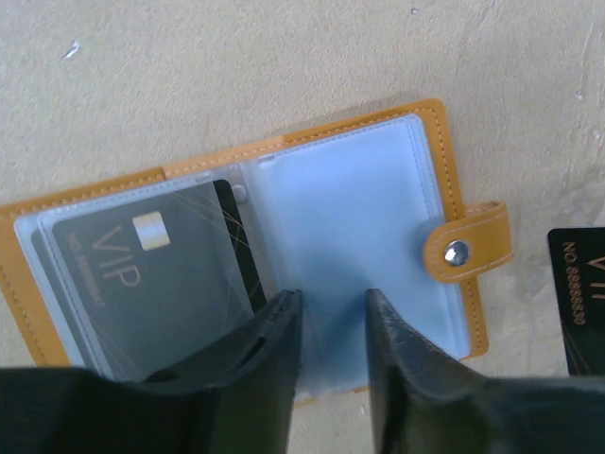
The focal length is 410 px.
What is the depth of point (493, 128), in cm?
16.5
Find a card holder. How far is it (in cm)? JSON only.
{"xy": [362, 217], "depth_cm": 14.4}
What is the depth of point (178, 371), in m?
0.073
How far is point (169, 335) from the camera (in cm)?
13.7
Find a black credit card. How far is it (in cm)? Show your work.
Position in the image: (156, 254)
Edge pixels: (62, 310), (251, 251)
Size in the image = sqrt((251 - 62)**2 + (310 - 251)**2) = 198 px
Physical size ~ 6.3 cm
Distance from the camera = focal length * physical size / size in the image = 410 * 6.3 / 198 = 13.0 cm
